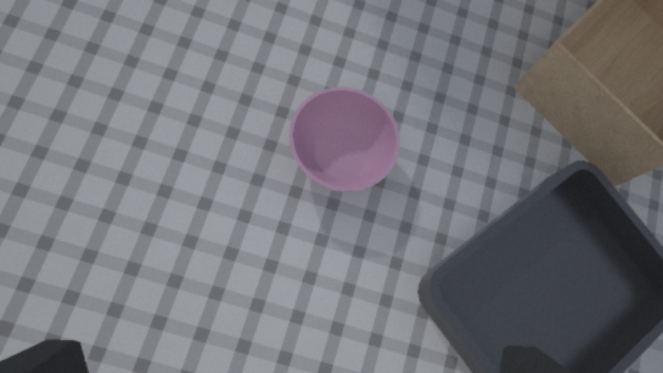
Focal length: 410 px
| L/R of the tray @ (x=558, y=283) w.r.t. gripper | right |
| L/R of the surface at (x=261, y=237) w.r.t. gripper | left |
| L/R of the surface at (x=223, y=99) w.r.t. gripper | left |
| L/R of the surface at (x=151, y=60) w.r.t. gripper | left |
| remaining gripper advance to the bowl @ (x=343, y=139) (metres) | 0.276 |
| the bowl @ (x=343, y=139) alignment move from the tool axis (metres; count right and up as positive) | [0.002, 0.023] |
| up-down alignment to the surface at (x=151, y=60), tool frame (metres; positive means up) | 0.086 |
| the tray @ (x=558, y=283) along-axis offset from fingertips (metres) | 0.239 |
